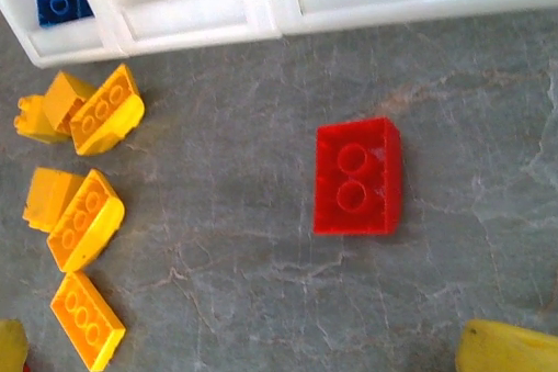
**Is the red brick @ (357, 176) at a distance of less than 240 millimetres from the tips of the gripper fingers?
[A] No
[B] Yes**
B

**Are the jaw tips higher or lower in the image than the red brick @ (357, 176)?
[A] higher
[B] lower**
B

